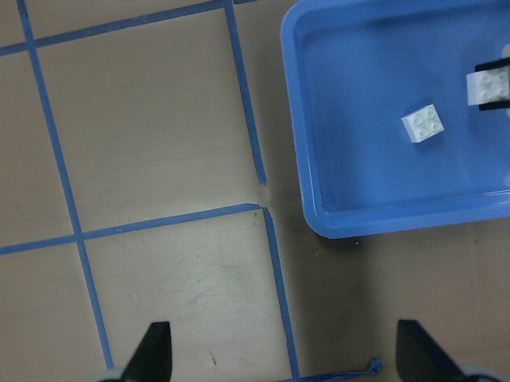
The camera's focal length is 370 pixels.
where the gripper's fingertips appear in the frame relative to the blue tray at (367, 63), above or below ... below
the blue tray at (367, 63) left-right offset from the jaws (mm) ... right: 114
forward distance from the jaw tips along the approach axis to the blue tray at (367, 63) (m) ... 0.293
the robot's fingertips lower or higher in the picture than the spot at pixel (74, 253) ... lower
